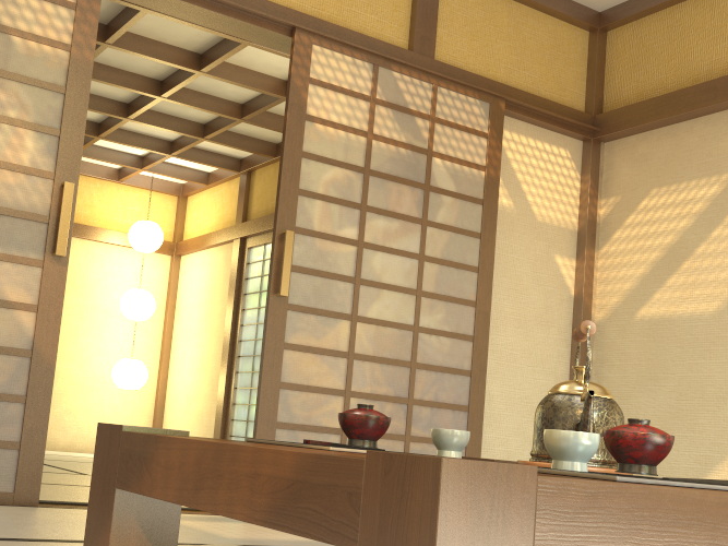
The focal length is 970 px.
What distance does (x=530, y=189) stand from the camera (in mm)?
5512

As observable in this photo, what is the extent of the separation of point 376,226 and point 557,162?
143 centimetres

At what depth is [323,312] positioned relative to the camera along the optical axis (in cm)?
452

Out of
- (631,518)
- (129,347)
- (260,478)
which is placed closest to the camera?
(631,518)

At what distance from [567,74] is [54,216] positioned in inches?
127

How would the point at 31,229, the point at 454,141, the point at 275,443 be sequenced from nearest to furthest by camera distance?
the point at 275,443 < the point at 31,229 < the point at 454,141

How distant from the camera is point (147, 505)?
5.49 ft

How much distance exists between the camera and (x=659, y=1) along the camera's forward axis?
5507 mm

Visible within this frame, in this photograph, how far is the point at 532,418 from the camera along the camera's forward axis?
5.36m

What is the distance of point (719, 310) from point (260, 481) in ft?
13.7

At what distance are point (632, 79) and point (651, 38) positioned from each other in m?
0.23

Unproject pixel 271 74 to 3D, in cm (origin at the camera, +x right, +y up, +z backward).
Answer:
(-70, 148, -730)

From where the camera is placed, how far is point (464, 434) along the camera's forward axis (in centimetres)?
183

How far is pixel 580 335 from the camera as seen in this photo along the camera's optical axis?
196 centimetres

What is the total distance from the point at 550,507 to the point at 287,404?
11.1ft

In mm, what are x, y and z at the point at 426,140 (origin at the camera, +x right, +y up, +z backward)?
(312, 671, -4980)

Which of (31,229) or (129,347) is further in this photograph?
(129,347)

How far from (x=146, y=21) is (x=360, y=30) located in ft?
7.15

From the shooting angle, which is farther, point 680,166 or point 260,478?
point 680,166

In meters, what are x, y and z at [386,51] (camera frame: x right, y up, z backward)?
(0.11, 1.11, -4.93)

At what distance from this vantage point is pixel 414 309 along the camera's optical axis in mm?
4834

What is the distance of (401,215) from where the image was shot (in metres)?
4.84
